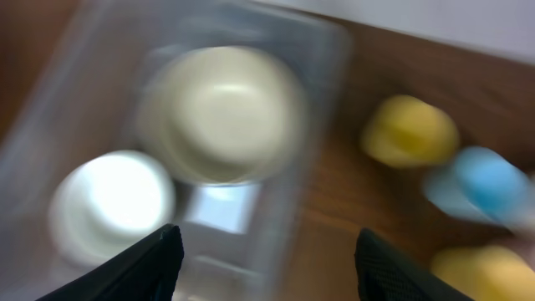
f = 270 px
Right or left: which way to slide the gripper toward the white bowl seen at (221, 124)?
Left
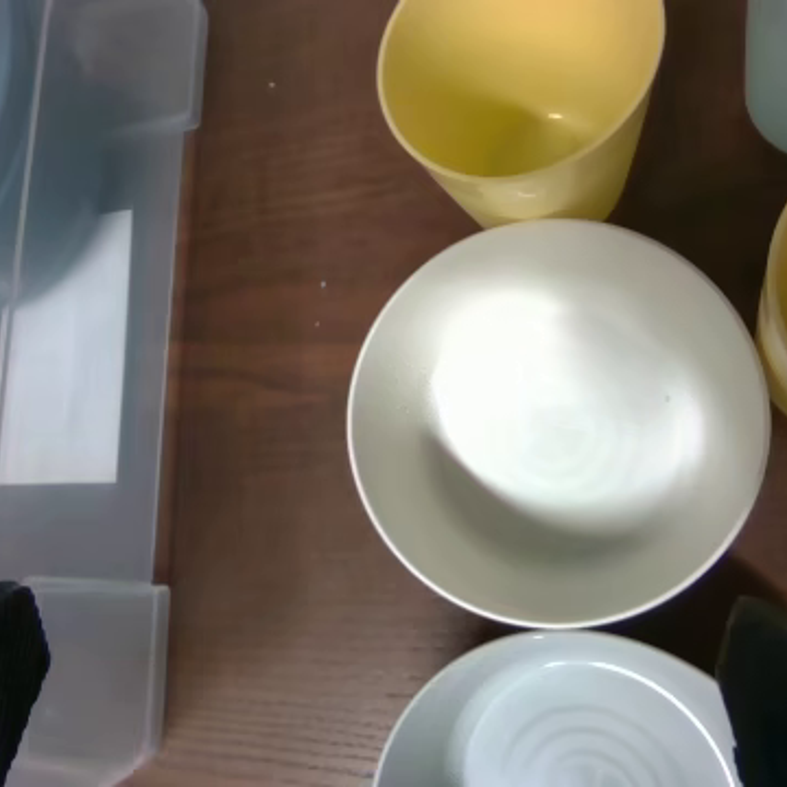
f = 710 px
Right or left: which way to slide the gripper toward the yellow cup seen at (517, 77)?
Right
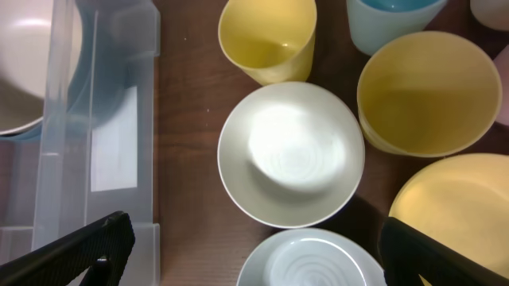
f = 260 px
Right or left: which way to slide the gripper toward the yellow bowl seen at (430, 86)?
Right
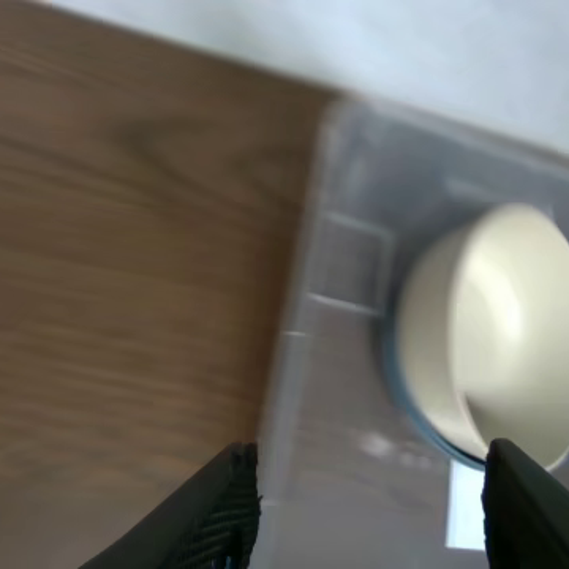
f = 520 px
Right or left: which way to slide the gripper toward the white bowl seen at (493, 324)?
Right
